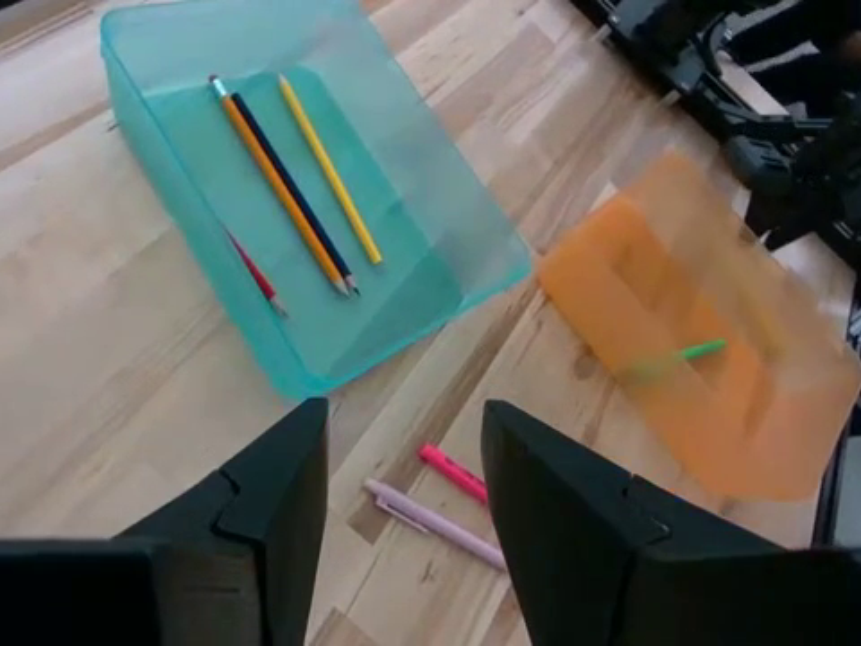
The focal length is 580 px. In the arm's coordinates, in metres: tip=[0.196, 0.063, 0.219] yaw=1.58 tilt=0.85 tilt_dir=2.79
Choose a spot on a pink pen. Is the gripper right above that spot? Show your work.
Pink pen: at (452, 469)
Going straight down, the gripper lands at: (217, 537)
Offset right in the picture ≈ 0.146 m
Offset up in the picture ≈ 0.047 m
Picture right, in the arm's axes = (cos(yaw), sin(yaw)) = (cos(1.58), sin(1.58)) = (-0.009, 1.000)
Picture up, in the arm's axes = (-sin(yaw), cos(yaw)) = (-1.000, -0.009)
Move = offset right × picture right + offset up × picture up = 0.146 × (-0.009, 1.000) + 0.047 × (-1.000, -0.009) = (-0.048, 0.146) m
New position = tip + move = (0.196, 0.063) + (-0.048, 0.146) = (0.148, 0.209) m
Distance to move = √((-0.048)² + 0.146²) = 0.154 m
Lined up (within 0.02 m)? 0.154 ≥ 0.02, so no
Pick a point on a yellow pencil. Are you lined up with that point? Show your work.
Yellow pencil: at (284, 87)
Going straight down, the gripper lands at: (217, 537)
Offset right in the picture ≈ 0.014 m
Offset up in the picture ≈ 0.327 m
Picture right, in the arm's axes = (cos(yaw), sin(yaw)) = (cos(1.58), sin(1.58)) = (-0.009, 1.000)
Picture up, in the arm's axes = (-sin(yaw), cos(yaw)) = (-1.000, -0.009)
Move = offset right × picture right + offset up × picture up = 0.014 × (-0.009, 1.000) + 0.327 × (-1.000, -0.009) = (-0.327, 0.011) m
New position = tip + move = (0.196, 0.063) + (-0.327, 0.011) = (-0.131, 0.074) m
Distance to move = √((-0.327)² + 0.011²) = 0.327 m
Lined up (within 0.02 m)? 0.327 ≥ 0.02, so no
